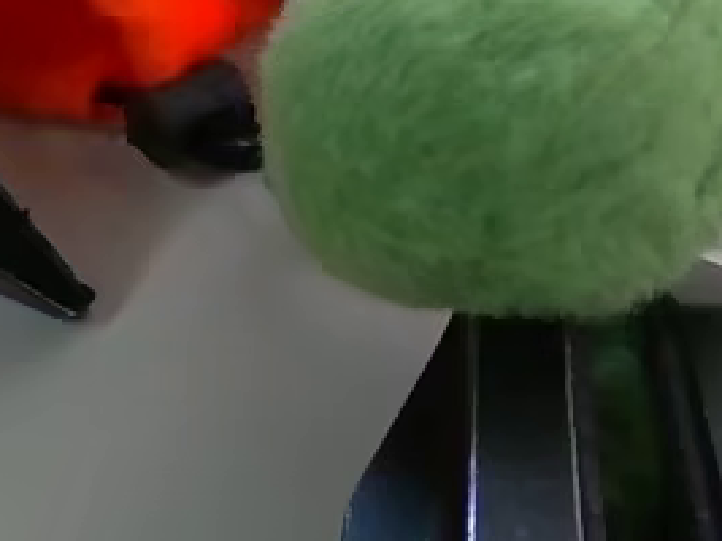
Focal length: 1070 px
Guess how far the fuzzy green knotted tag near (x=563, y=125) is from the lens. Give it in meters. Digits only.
0.064
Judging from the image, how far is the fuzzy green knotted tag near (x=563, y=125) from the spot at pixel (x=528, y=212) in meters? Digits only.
0.006
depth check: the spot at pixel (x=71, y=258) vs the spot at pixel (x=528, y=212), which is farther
spot at pixel (x=71, y=258)
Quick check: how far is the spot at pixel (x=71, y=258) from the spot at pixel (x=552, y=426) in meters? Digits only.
0.081
